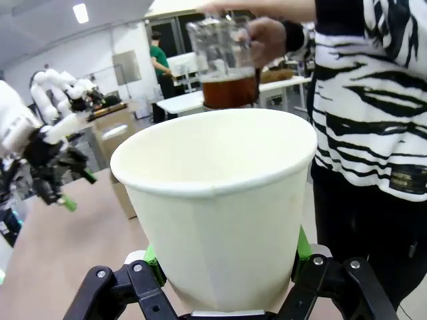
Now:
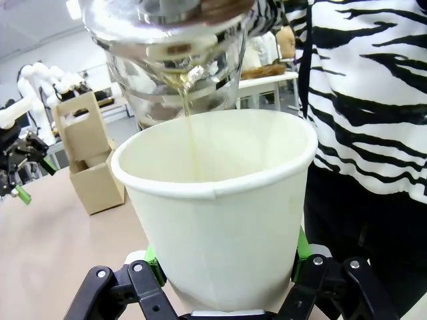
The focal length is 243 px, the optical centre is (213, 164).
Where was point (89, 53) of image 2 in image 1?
[96, 56]
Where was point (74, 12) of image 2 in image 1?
[81, 16]
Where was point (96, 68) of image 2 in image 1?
[103, 71]
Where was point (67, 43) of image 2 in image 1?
[74, 46]
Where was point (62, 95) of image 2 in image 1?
[73, 100]
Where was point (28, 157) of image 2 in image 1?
[70, 168]
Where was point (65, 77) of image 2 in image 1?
[77, 83]
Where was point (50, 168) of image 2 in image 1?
[90, 178]
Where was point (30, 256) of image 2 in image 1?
[75, 258]
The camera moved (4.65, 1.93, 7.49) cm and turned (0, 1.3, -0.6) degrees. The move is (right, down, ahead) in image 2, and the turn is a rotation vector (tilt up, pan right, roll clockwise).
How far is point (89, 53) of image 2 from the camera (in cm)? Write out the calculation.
Same point in image 1: (96, 56)
Lens distortion: too large to triangulate
Depth ≈ 511.8 cm
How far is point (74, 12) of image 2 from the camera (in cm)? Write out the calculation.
Same point in image 1: (81, 16)
Lens distortion: too large to triangulate
Depth ≈ 327.0 cm
